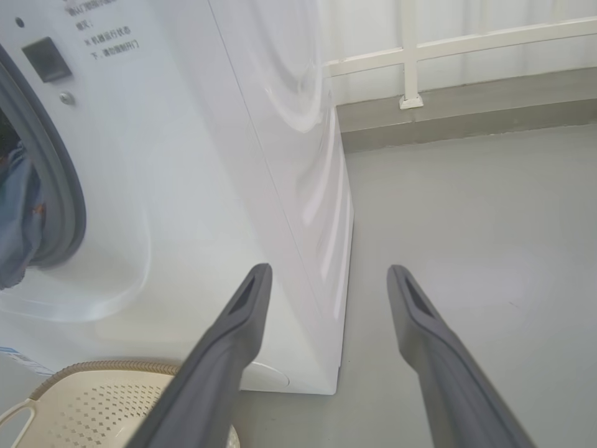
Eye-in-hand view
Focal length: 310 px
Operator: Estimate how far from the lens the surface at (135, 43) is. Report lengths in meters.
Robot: 0.165 meters
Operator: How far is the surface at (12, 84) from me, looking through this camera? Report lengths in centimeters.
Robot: 21.5 centimeters
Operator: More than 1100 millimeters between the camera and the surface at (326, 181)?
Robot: no
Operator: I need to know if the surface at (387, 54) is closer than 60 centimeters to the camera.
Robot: no
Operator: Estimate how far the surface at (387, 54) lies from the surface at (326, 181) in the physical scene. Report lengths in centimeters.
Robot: 73.9 centimeters
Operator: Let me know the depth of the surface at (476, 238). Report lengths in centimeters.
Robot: 61.1 centimeters
